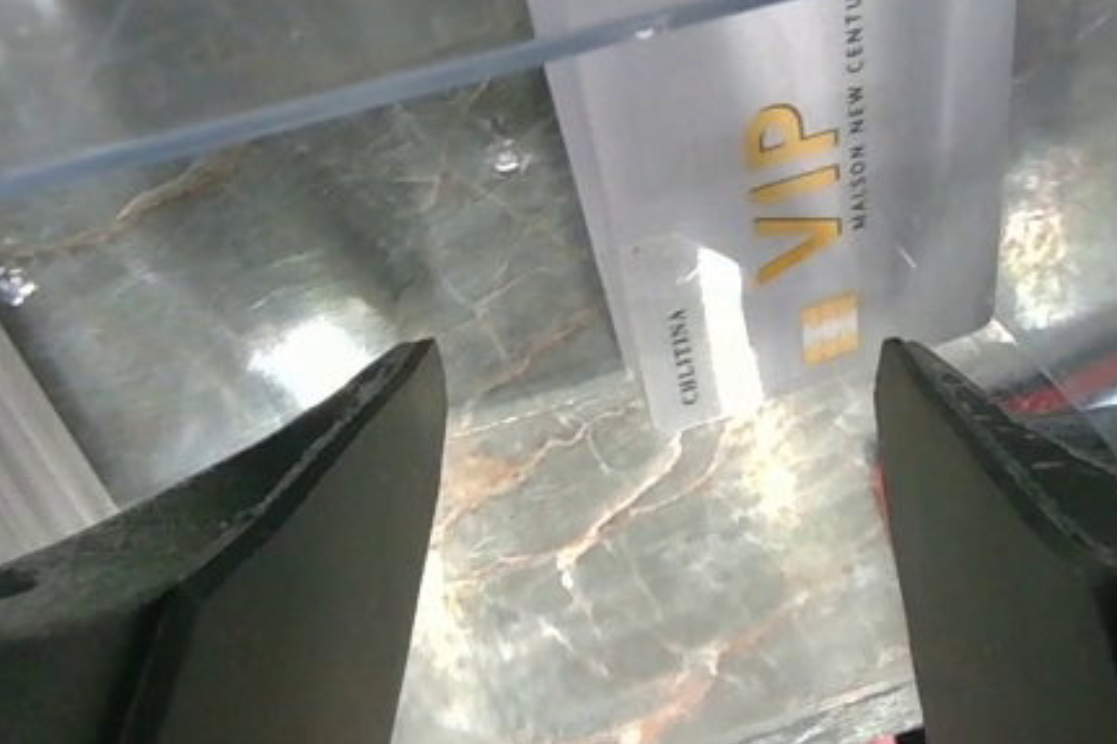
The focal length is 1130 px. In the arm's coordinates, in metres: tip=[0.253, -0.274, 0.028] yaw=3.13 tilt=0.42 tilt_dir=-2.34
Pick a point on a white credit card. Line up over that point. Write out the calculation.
White credit card: pixel (781, 133)
Going straight down, the gripper lands at: (620, 287)
Offset right in the picture ≈ 0.021 m
Offset up in the picture ≈ 0.026 m
Picture right, in the arm's axes = (cos(yaw), sin(yaw)) = (cos(3.13), sin(3.13)) = (-1.000, 0.012)
Picture up, in the arm's axes = (-sin(yaw), cos(yaw)) = (-0.012, -1.000)
Move = offset right × picture right + offset up × picture up = 0.021 × (-1.000, 0.012) + 0.026 × (-0.012, -1.000) = (-0.021, -0.026) m
Goal = tip + move = (0.253, -0.274) + (-0.021, -0.026) = (0.232, -0.300) m
Distance to move = √((-0.021)² + (-0.026)²) = 0.033 m
Already lined up (within 0.02 m)? 0.033 ≥ 0.02, so no
